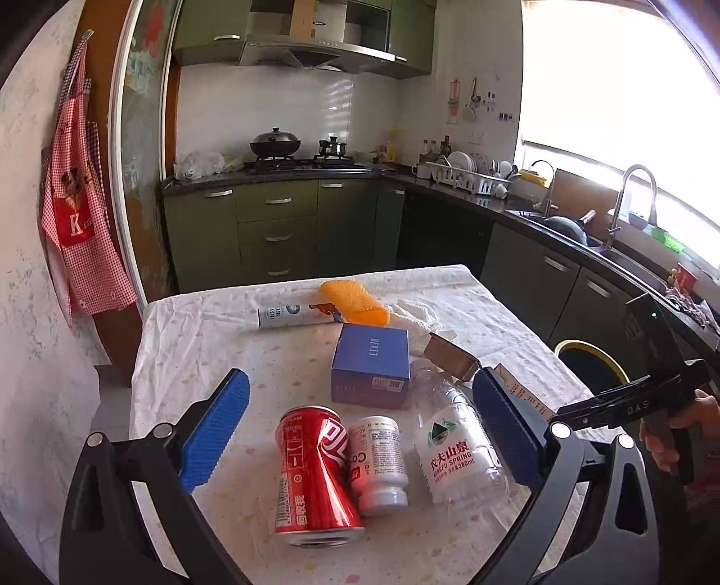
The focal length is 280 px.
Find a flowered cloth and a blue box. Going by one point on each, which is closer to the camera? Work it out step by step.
Flowered cloth: at (203, 342), depth ≈ 33.5 cm
Blue box: at (371, 365), depth ≈ 26.4 cm
Depths: 26.4 < 33.5
Answer: blue box
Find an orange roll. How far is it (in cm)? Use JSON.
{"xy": [356, 308], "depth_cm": 32.7}
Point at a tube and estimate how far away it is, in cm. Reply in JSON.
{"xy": [293, 315], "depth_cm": 37.3}
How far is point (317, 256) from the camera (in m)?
1.684
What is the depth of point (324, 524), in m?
0.126
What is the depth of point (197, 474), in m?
0.060
